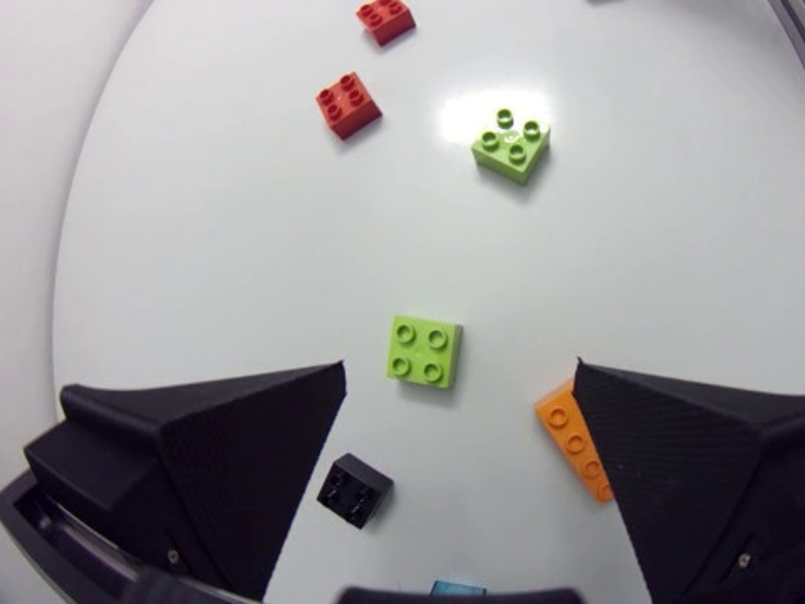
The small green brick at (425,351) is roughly three centimetres across.
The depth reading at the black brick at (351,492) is eighteen centimetres.
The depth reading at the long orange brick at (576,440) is sixteen centimetres.
